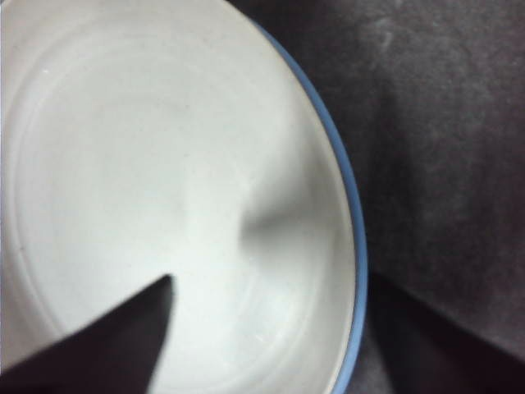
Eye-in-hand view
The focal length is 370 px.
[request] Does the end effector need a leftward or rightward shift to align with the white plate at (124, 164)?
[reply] Pretty sure it's left.
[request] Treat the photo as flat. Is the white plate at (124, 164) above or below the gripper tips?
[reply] The white plate at (124, 164) appears above the gripper tips in the photo.
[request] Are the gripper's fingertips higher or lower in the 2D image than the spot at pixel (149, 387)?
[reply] The gripper's fingertips are higher in the 2D image.
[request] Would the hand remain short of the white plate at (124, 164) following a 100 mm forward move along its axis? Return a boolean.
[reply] False
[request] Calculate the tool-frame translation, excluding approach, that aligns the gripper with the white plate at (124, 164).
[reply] Shift 66 mm left and 25 mm up.
